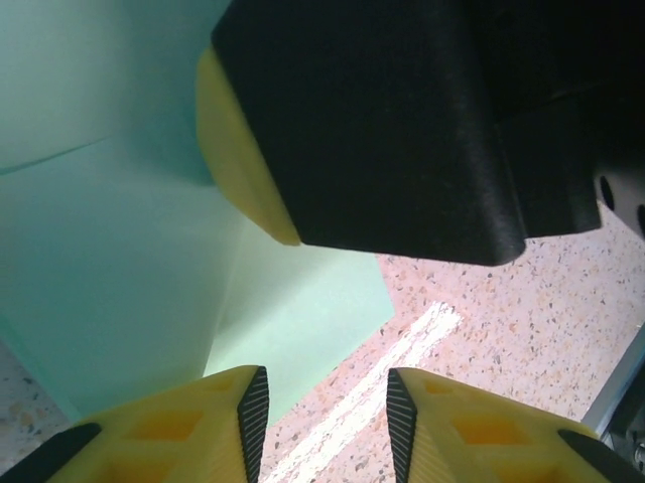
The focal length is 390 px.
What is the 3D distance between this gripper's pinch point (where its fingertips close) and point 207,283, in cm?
4.1

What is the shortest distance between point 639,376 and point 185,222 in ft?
1.108

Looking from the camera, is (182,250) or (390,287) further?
(390,287)

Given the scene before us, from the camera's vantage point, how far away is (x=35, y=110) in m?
0.081

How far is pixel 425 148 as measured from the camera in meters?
0.053

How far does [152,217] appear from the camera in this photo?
0.096 meters

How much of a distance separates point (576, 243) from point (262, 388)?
197 millimetres

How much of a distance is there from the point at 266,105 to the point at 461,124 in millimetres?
29

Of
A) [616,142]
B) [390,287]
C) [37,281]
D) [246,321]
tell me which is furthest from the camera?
[390,287]

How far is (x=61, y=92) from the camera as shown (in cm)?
8.3

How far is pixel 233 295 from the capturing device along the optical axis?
0.360ft

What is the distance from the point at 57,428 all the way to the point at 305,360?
0.219 ft

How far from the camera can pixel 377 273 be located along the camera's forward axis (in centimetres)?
13.7

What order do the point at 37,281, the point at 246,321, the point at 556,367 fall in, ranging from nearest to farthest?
the point at 37,281 → the point at 246,321 → the point at 556,367

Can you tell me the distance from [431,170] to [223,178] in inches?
1.98

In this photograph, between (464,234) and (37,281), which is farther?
(37,281)

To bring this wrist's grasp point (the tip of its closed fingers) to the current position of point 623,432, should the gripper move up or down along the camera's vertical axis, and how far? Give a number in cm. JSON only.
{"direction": "down", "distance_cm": 9.6}

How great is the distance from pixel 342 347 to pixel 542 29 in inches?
4.22

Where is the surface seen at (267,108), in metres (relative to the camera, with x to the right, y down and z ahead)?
(-0.008, -0.020, 0.060)

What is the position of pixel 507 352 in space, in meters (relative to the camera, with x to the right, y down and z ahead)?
(0.089, 0.054, 0.188)

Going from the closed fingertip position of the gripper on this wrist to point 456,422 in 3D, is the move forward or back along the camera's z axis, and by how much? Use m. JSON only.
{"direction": "back", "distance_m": 0.027}

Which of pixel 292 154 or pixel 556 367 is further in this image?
pixel 556 367

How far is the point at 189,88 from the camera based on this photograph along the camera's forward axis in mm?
96

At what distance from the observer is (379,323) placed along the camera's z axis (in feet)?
0.460

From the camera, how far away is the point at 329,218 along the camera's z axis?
0.213 feet

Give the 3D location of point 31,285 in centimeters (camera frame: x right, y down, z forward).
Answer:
(-6.3, 1.0, 8.5)

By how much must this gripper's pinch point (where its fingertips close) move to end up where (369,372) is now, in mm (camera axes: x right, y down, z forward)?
(16, 13, 48)
